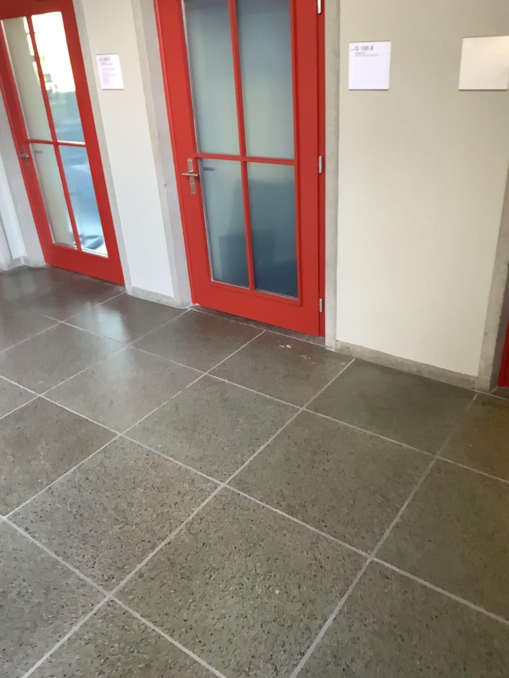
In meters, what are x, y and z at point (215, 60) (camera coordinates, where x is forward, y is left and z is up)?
(4.35, 0.31, 2.12)

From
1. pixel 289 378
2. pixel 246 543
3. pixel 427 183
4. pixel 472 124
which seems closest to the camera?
pixel 246 543

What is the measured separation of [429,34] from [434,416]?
1798 millimetres

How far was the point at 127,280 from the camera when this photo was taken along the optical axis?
4.52 metres

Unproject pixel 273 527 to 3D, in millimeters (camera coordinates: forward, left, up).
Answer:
(2330, -72, -783)

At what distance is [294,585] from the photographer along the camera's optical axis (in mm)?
2078

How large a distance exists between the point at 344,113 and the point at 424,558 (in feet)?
6.92

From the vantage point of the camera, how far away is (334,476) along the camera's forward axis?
8.42 ft

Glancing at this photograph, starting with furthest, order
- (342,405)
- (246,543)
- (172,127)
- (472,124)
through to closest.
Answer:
(172,127)
(342,405)
(472,124)
(246,543)

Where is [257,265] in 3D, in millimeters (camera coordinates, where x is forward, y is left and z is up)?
(3811, -11, 486)

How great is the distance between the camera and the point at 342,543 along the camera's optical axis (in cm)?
224

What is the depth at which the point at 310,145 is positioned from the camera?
3125 mm

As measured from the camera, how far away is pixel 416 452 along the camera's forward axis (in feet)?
8.74

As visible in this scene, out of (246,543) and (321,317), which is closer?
(246,543)

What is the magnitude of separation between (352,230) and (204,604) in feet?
6.70

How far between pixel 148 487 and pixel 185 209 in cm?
203

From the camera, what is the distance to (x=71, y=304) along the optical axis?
14.5 ft

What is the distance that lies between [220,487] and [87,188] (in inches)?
113

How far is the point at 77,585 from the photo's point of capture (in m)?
2.14

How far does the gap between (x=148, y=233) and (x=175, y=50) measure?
4.11 feet

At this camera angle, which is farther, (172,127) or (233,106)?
(233,106)

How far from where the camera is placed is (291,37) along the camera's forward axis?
2934 millimetres

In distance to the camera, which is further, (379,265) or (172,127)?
(172,127)
